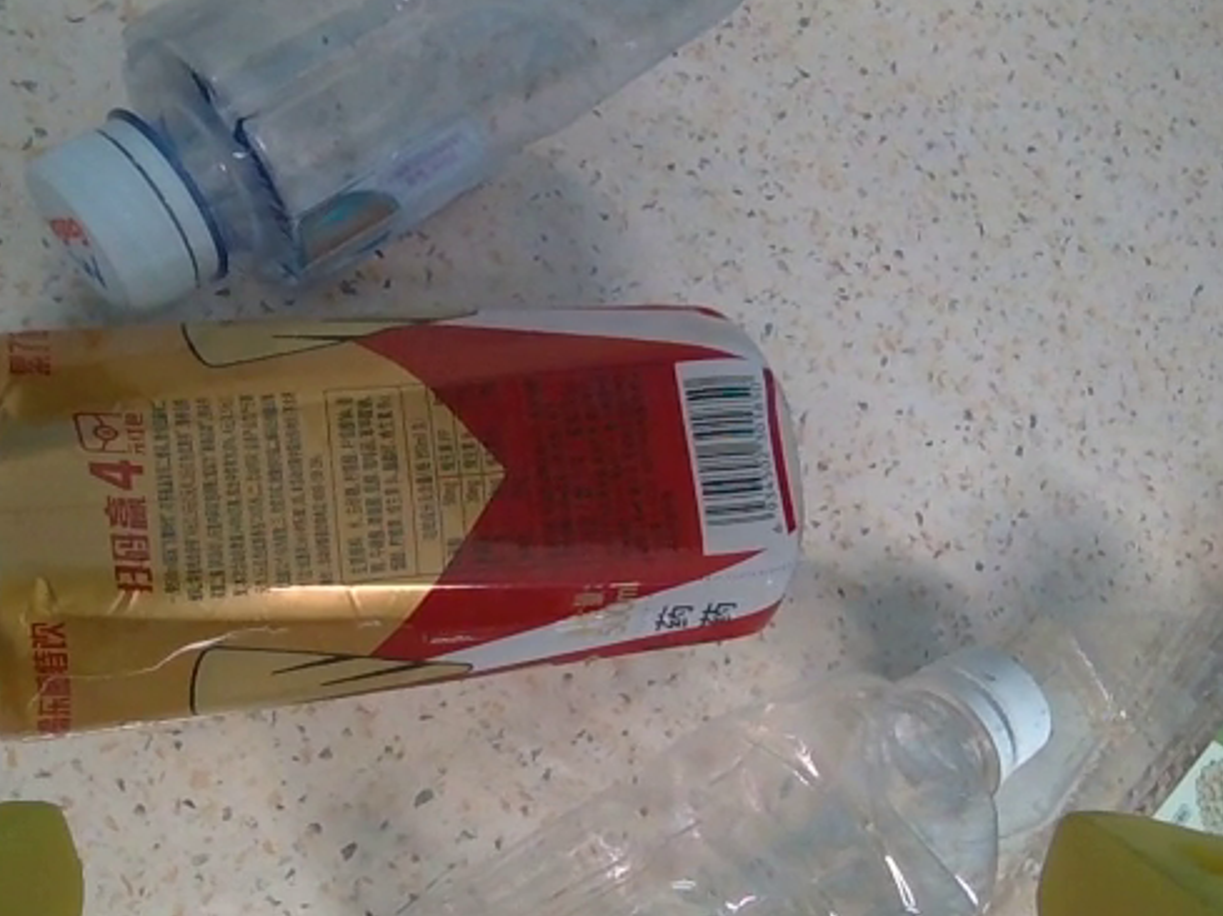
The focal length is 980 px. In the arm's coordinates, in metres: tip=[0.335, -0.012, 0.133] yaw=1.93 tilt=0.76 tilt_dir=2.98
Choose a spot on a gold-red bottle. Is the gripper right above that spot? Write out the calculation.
Gold-red bottle: at (368, 514)
Going straight down, the gripper lands at: (308, 751)
Error right in the picture ≈ -0.006 m, ignoring height (the point only appears right of the landing spot because of the viewpoint)
Error up in the picture ≈ 0.041 m
Picture right, in the arm's axes = (cos(yaw), sin(yaw)) = (cos(1.93), sin(1.93)) = (-0.352, 0.936)
Picture up, in the arm's axes = (-sin(yaw), cos(yaw)) = (-0.936, -0.352)
Move = error right × picture right + error up × picture up = -0.006 × (-0.352, 0.936) + 0.041 × (-0.936, -0.352) = (-0.036, -0.020) m
Target = tip + move = (0.335, -0.012) + (-0.036, -0.020) = (0.299, -0.032) m
Length of the move = √((-0.036)² + (-0.020)²) = 0.041 m
Lined up (within 0.02 m)? 0.041 ≥ 0.02, so no
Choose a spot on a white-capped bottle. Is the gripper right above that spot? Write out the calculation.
White-capped bottle: at (418, 51)
Going straight down, the gripper lands at: (308, 751)
Error right in the picture ≈ 0.004 m
Error up in the picture ≈ 0.129 m
Picture right, in the arm's axes = (cos(yaw), sin(yaw)) = (cos(1.93), sin(1.93)) = (-0.352, 0.936)
Picture up, in the arm's axes = (-sin(yaw), cos(yaw)) = (-0.936, -0.352)
Move = error right × picture right + error up × picture up = 0.004 × (-0.352, 0.936) + 0.129 × (-0.936, -0.352) = (-0.122, -0.042) m
Target = tip + move = (0.335, -0.012) + (-0.122, -0.042) = (0.213, -0.054) m
Length of the move = √((-0.122)² + (-0.042)²) = 0.129 m
Lined up (within 0.02 m)? 0.129 ≥ 0.02, so no
